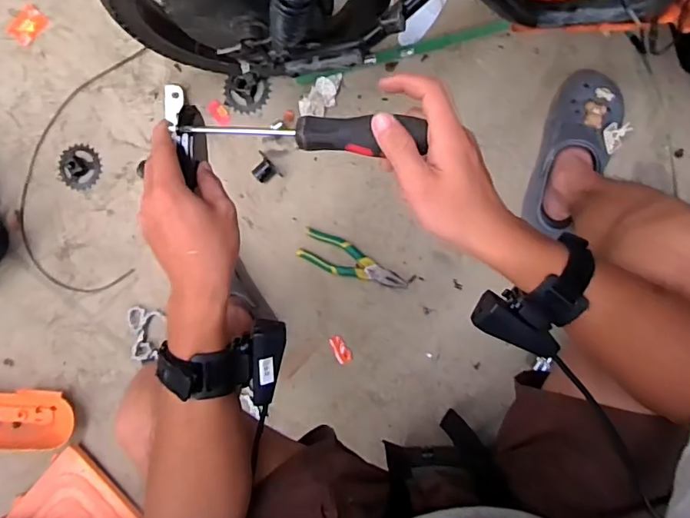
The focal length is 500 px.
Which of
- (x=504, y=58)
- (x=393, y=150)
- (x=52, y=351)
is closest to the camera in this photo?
(x=393, y=150)

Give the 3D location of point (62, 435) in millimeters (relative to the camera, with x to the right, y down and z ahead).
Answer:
(-540, 337, 951)

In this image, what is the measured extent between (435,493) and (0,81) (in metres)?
1.061

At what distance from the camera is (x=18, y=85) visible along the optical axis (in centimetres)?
97.2

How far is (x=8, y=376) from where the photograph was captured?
978 millimetres

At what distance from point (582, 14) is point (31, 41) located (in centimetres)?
98.3

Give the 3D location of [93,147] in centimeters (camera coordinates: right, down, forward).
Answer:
(-48.2, -21.4, 95.4)

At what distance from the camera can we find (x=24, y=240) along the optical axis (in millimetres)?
970

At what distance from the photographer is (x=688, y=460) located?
33.5 centimetres

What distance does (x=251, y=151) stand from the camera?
0.894m

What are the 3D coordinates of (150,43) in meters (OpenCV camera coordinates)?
(-0.295, -0.327, 0.754)

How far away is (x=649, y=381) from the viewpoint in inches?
14.66

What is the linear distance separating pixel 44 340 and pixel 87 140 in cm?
39.2

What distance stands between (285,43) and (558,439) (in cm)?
53.1

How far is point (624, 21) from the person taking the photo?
0.594 metres

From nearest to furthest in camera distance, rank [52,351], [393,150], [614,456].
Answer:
[393,150] < [614,456] < [52,351]

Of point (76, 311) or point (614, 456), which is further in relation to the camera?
point (76, 311)

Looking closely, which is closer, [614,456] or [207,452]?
[207,452]

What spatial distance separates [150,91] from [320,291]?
486 mm

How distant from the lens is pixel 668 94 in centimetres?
82.3

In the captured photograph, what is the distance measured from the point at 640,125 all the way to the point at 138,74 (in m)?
0.889

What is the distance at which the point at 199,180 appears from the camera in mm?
425

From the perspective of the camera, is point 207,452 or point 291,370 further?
point 291,370
